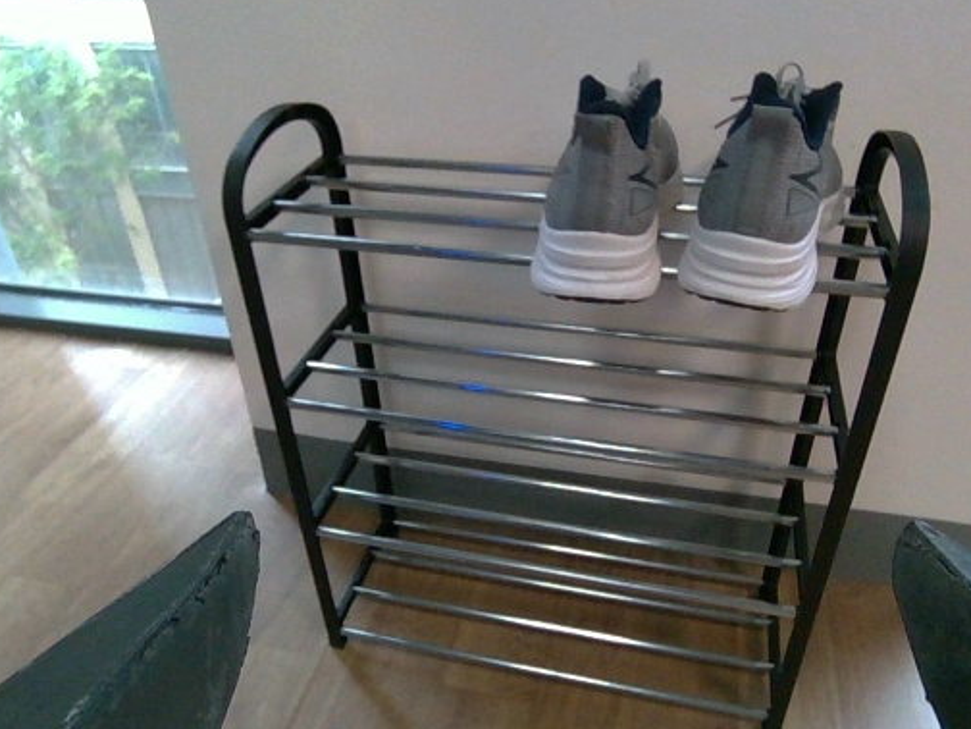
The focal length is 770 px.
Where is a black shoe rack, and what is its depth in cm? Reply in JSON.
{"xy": [538, 542], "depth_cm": 93.5}
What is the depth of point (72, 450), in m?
1.15
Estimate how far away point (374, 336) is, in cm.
75.8
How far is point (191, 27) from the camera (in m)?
0.65
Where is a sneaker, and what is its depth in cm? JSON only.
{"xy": [619, 170], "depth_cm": 46.9}
